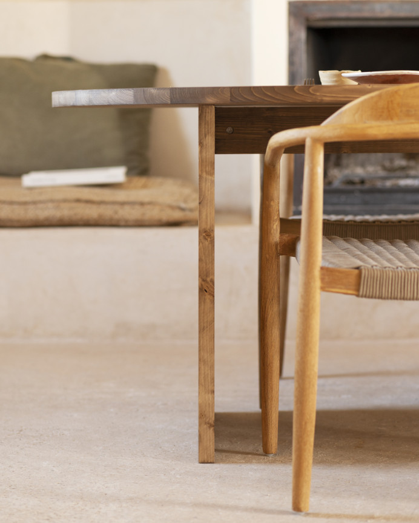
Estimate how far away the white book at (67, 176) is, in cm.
429.9
